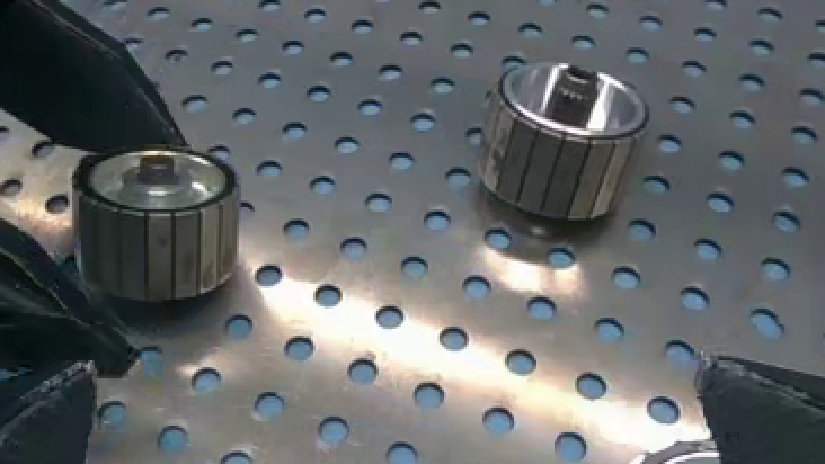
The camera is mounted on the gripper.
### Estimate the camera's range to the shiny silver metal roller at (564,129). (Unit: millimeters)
206 mm

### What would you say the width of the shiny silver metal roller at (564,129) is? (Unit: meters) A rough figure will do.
0.03 m

